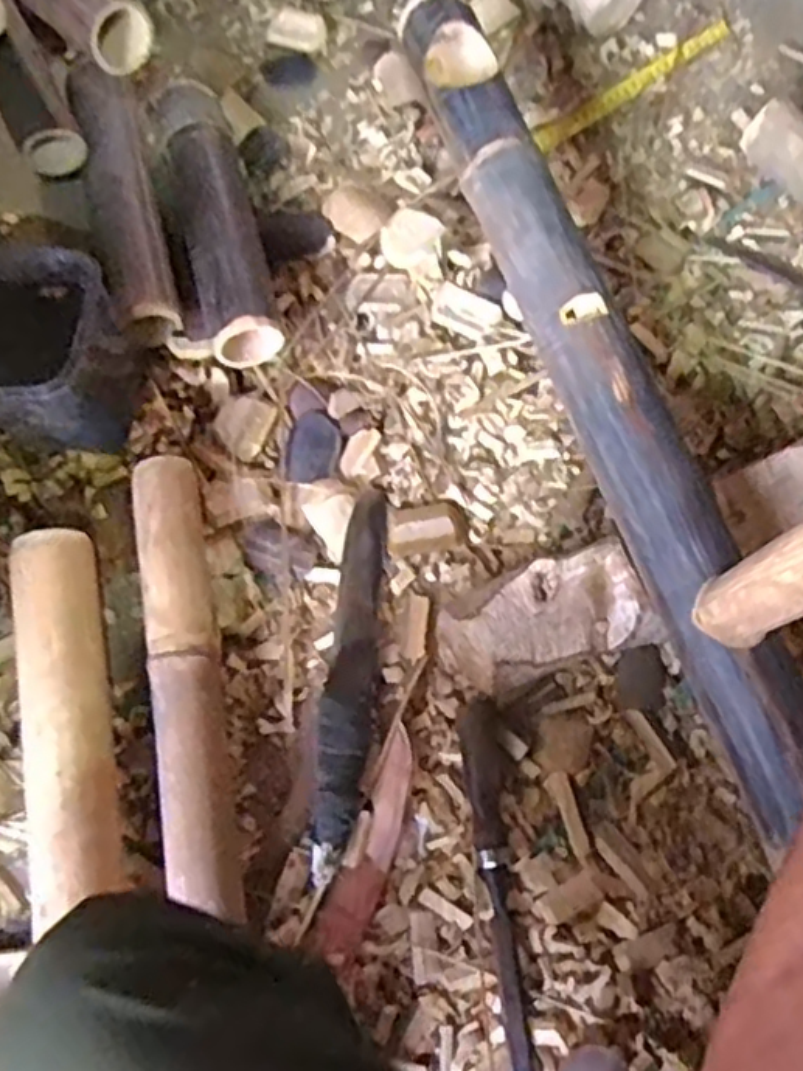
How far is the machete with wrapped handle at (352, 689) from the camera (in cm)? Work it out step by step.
Endpoints: (365, 490), (329, 882)
Real size ≈ 28.4 cm
Size in the image = √((365 − 329)² + (882 − 490)²) = 394 px
Focal length ≈ 920 px
Distance from the camera = focal length × real size ÷ size in the image = 920 × 28.4 ÷ 394 = 66.3 cm
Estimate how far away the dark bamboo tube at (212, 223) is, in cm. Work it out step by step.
Endpoints: (212, 92), (225, 366)
Real size ≈ 22.8 cm
Size in the image = √((225 − 212)² + (366 − 92)²) = 274 px
Distance from the camera = focal length × real size ÷ size in the image = 920 × 22.8 ÷ 274 = 76.6 cm
